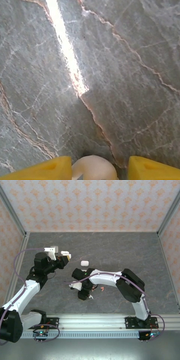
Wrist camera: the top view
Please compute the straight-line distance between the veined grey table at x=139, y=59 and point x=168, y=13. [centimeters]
1.9 cm
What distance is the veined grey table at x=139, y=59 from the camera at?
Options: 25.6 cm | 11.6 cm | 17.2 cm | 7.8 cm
7.8 cm
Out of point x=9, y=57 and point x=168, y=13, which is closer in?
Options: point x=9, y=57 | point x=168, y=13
point x=168, y=13
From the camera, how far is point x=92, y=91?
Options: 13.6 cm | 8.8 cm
8.8 cm
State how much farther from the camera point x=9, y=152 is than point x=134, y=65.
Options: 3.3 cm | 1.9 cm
3.3 cm
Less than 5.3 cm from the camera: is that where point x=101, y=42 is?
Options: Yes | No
No
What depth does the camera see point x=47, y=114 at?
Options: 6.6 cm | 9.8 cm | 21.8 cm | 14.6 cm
9.8 cm
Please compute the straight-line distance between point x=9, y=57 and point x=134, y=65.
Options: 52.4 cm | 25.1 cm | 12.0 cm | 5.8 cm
5.8 cm
